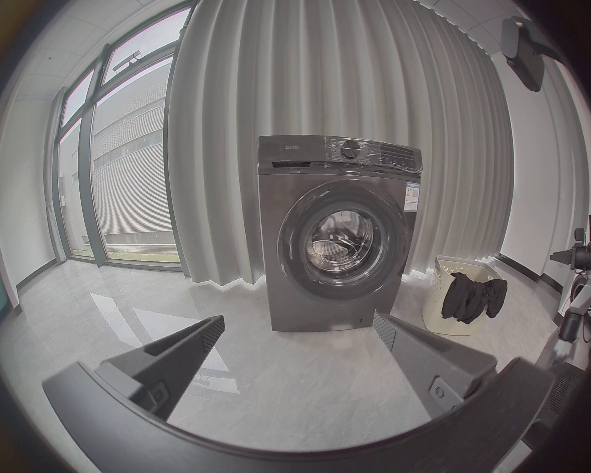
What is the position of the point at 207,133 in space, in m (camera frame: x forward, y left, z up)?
(0.758, 0.509, 0.596)

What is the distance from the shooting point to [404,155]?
0.457 metres

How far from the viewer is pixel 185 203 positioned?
0.904 m

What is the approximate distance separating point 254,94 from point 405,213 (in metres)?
1.004

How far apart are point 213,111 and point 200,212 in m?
0.622

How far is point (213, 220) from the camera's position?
3.022 ft

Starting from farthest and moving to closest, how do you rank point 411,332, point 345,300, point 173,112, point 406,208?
point 173,112, point 345,300, point 406,208, point 411,332

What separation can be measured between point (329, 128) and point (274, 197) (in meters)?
0.687

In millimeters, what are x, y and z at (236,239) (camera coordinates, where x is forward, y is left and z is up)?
(1015, 384, -18)

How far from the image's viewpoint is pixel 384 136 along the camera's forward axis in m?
0.811

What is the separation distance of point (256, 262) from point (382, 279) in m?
0.787

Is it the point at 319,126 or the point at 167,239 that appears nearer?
the point at 319,126

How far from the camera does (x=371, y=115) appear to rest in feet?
2.504

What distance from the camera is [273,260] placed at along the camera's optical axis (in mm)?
585

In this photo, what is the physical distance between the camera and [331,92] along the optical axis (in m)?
0.757

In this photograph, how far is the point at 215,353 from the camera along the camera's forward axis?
0.585 meters

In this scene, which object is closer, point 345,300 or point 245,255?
point 345,300
